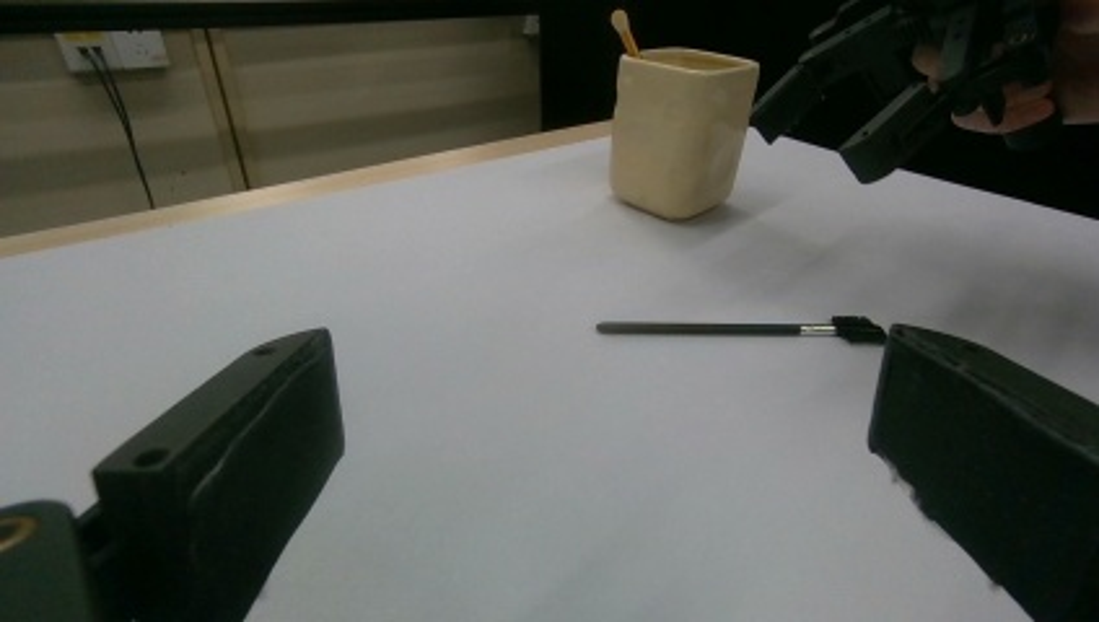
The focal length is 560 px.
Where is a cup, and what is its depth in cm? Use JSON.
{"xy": [680, 128], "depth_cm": 38.9}
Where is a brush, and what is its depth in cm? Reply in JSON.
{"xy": [724, 327], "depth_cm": 30.9}
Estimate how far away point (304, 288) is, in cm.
33.0
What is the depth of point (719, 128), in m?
0.394
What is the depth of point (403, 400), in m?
0.256
